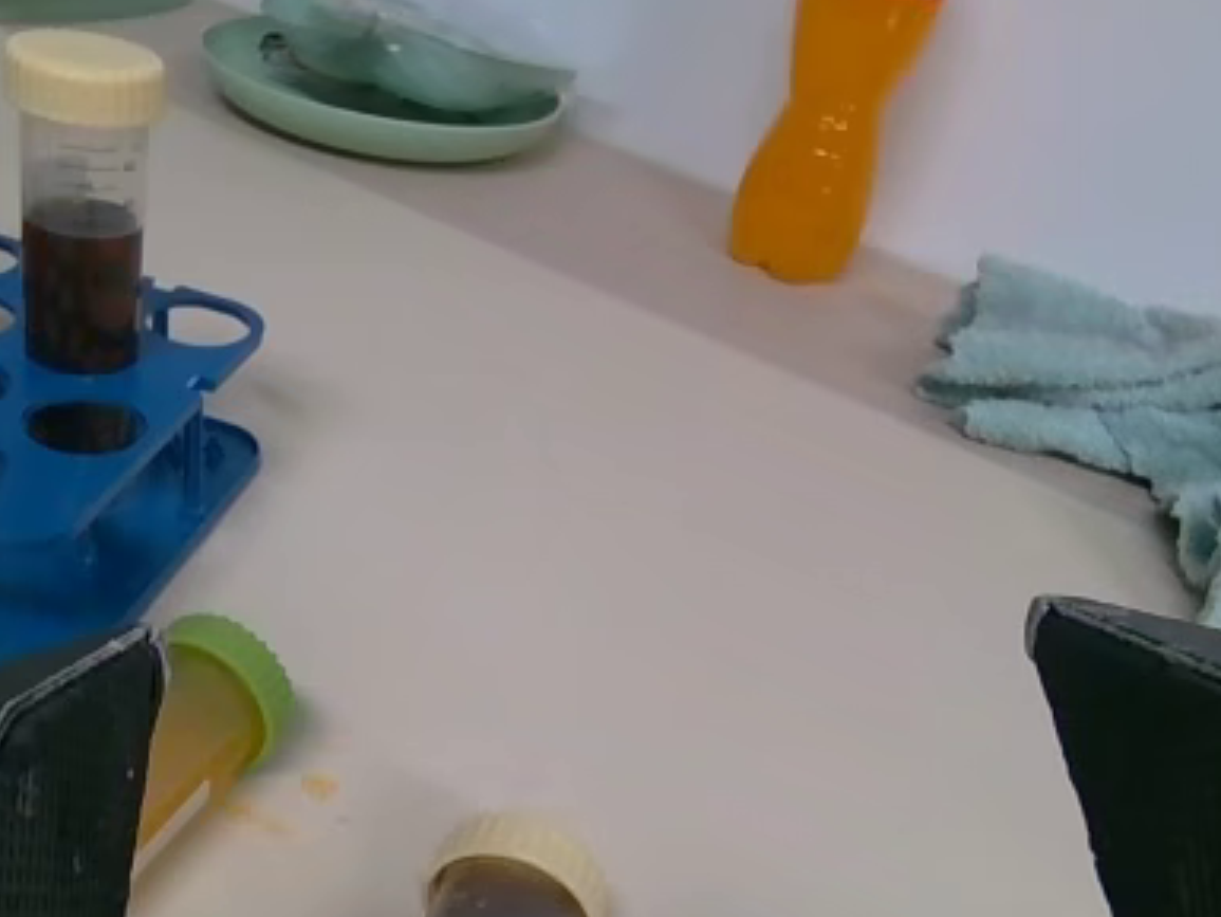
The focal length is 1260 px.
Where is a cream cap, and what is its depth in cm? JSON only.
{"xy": [65, 77], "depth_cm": 26.6}
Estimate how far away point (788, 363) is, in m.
0.527
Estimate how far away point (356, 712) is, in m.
0.293
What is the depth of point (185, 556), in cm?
32.6
